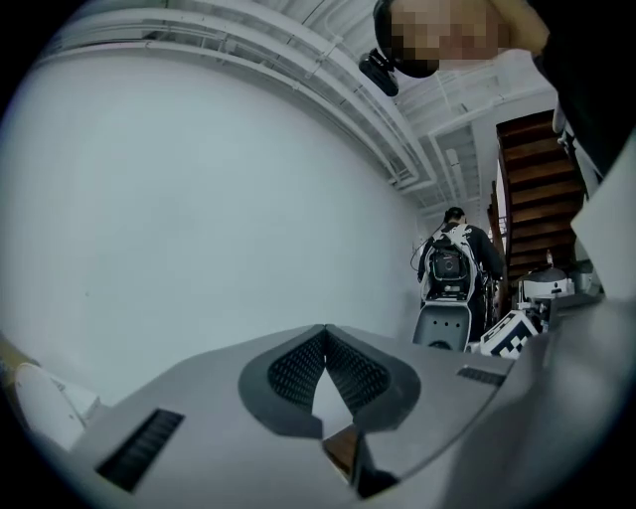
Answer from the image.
**Determine whether the point at x=332, y=193 is positioned farther from the camera than the point at x=306, y=236.**
Yes.

**Determine whether the point at x=210, y=290 is positioned farther from the camera than the point at x=406, y=234.**
No.

**Determine whether the point at x=359, y=289 is positioned farther from the camera than the point at x=206, y=232.**
Yes.

**What distance separates the point at x=296, y=323 from the camera? In cm, please.**
About 70.6 cm.

**I want to know how far the point at x=296, y=323 is from the point at x=210, y=290. In cm, please.**
About 42.6 cm.

